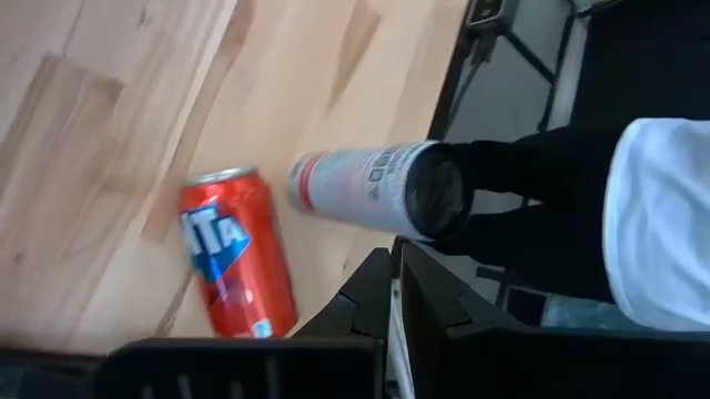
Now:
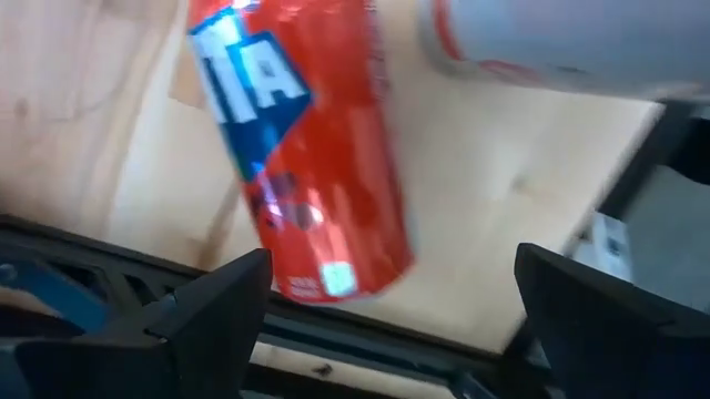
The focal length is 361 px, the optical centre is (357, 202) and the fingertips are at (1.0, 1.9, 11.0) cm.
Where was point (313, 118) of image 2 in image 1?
[250, 248]
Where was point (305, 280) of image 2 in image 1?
[243, 333]
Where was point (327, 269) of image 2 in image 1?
[255, 325]
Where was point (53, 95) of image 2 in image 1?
[48, 247]
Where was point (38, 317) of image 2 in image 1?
out of view
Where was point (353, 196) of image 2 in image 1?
[269, 283]
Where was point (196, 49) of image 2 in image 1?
[190, 221]
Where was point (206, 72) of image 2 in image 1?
[194, 231]
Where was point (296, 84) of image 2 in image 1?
[242, 234]
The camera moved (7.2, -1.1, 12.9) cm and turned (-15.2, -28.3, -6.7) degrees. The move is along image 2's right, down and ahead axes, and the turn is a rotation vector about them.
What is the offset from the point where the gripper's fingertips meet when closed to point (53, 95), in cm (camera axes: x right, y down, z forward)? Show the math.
Same point in image 1: (48, 247)
Lens distortion: small
With the camera's turn undone = (48, 247) rotated by (15.2, 28.3, 6.7) degrees = (280, 130)
Shift in x = 280 - 53 = 227 px
Pixels from centre = 280 - 357 = -77 px
Depth = (focal length · move right - pixels from centre · move ahead) / shift = (361 · 7.2 - (-77) · 12.9) / 227 = (2599.2 - (-993.3)) / 227 = 3592.5 / 227 = 15.8 cm
Right of the camera ≈ -13.5 cm
Down from the camera ≈ -4.7 cm
Offset = (right, down, depth) - fingertips = (-13.5, -4.7, 15.8) - (1.0, 1.9, 11.0) = (-14.5, -6.6, 4.8) cm
Between the fingers? no
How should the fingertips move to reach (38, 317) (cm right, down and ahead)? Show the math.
Same point in image 1: out of view, so can't triangulate
Depth by eye ≈ 18.2 cm
Right of the camera ≈ -16.3 cm
Down from the camera ≈ 5.9 cm
Offset = (right, down, depth) - fingertips = (-16.3, 5.9, 18.2) - (1.0, 1.9, 11.0) = (-17.3, 4.0, 7.2) cm
Between the fingers? no
